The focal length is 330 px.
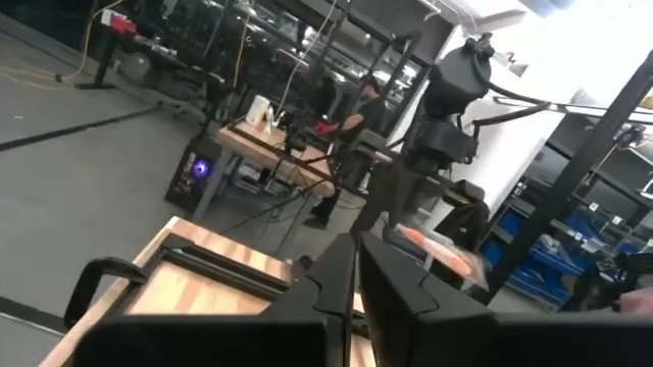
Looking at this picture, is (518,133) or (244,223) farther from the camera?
(518,133)

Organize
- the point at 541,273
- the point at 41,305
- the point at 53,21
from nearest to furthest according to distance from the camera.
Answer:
the point at 41,305, the point at 53,21, the point at 541,273

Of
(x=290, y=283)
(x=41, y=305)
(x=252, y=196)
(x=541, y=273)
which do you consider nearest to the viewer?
(x=290, y=283)

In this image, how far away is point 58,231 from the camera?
1.781m

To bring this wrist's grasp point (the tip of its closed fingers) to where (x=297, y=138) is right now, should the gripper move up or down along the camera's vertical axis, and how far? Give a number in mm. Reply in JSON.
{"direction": "up", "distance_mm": 346}

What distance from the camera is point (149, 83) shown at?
445.5 centimetres

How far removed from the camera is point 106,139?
2985 mm

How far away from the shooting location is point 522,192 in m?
4.953

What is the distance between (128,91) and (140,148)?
1797mm

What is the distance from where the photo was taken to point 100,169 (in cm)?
251.0

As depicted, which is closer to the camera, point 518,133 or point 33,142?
point 33,142

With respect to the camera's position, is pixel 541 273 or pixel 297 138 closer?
pixel 297 138

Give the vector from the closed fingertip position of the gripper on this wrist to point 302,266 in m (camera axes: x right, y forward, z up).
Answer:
(-0.080, 0.779, -0.196)

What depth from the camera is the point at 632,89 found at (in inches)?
26.83

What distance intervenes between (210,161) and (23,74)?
252.7 centimetres

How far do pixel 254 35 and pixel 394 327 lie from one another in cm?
499.4

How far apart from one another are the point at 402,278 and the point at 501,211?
5649 millimetres

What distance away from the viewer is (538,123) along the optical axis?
171.27 inches

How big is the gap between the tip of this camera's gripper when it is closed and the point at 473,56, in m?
0.370

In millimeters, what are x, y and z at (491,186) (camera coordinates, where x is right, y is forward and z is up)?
(2279, 4609, 9)

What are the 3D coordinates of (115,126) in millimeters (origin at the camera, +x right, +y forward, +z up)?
(-2144, 3299, 603)

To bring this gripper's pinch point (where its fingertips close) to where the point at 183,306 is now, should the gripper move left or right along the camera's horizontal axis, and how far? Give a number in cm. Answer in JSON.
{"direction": "left", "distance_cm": 28.3}

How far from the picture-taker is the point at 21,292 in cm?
139.6

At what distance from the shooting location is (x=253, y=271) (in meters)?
0.805

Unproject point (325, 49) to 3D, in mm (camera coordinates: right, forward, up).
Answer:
(-39, 4846, 2020)

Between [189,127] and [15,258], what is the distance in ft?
10.392

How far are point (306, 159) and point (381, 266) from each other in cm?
210.9
